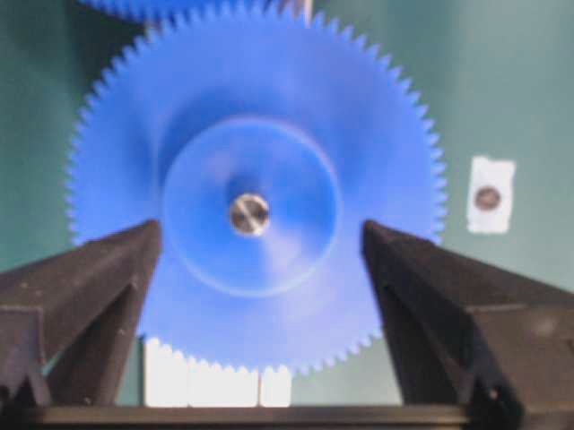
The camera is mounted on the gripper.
Operator: Is the teal table at pixel (530, 90) less than 52 centimetres out from the lens? Write 1 for yes and 0 for no.
Robot: 1
Operator: What's the length of the vector from the shaft at pixel (249, 213) to the teal table at pixel (530, 90)? No need to be exact. Tell me briefly.
Robot: approx 14 centimetres
Operator: which is deeper the shaft at pixel (249, 213) or point (395, 189)
Tell me briefly.
Robot: Point (395, 189) is more distant.
Operator: how far away is point (188, 267) from the camera in this shot
No need to be exact. Tell me briefly.
Robot: Its depth is about 18 centimetres.
Operator: Need depth of point (277, 265) from the camera. No need to be exact. Tell me briefly.
Robot: Point (277, 265) sits about 18 centimetres away.
Operator: Guess how far point (100, 275) is from the lens. No need to be exact. Tell me briefly.
Robot: 11 centimetres.
Operator: How far off is point (360, 298) from whoever took this picture? No need to be exact. Tell me briefly.
Robot: Looks like 19 centimetres.
